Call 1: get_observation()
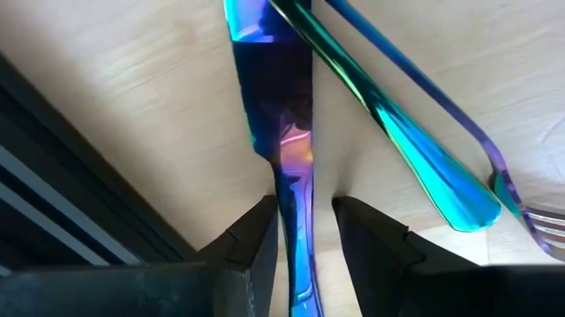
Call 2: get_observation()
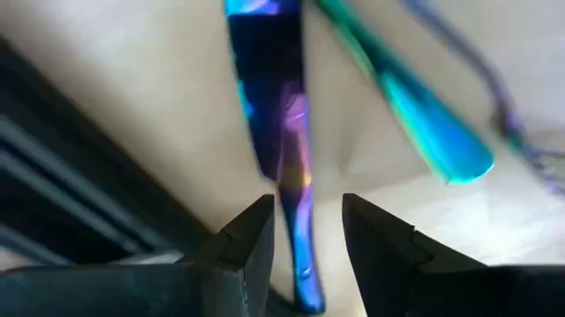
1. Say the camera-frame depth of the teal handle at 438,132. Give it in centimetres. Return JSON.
{"estimate_cm": 9.7}
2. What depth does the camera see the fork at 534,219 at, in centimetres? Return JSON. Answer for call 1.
{"estimate_cm": 11.3}
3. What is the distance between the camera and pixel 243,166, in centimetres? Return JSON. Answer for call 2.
{"estimate_cm": 11.4}
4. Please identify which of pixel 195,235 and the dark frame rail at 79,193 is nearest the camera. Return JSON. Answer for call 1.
{"estimate": "dark frame rail at 79,193"}
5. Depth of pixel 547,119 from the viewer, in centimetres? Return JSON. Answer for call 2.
{"estimate_cm": 9.6}
